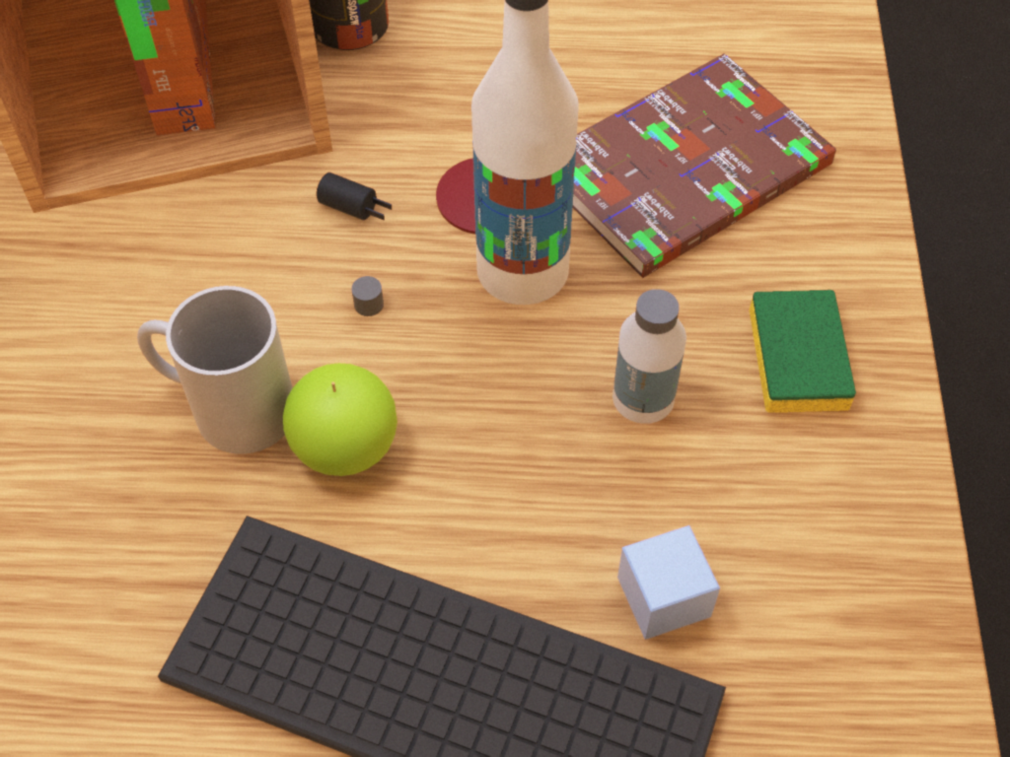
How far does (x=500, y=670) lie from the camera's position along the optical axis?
0.89 m

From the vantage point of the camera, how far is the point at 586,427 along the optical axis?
101.5 centimetres

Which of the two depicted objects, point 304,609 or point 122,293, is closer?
point 304,609

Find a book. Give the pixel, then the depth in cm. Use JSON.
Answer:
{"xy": [690, 163], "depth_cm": 113.9}

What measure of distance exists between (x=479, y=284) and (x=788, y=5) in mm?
445

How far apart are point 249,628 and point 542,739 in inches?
8.40

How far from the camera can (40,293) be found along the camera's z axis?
1.09 meters

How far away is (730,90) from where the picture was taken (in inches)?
46.72

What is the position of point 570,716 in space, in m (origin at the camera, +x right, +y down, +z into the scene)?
(0.043, 0.221, 0.872)

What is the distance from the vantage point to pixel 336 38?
1.23m

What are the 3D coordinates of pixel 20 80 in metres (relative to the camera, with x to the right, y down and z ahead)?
(-0.416, -0.256, 1.143)

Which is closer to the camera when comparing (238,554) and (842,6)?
(238,554)

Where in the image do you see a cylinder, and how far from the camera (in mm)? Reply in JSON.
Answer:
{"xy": [367, 296], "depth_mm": 1057}

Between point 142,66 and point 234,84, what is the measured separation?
11.6 cm

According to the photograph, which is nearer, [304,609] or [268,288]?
[304,609]

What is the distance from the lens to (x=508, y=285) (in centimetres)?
106.1

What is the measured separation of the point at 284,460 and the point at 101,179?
0.32 metres

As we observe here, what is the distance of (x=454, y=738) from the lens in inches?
34.03

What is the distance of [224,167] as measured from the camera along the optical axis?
115.2 centimetres
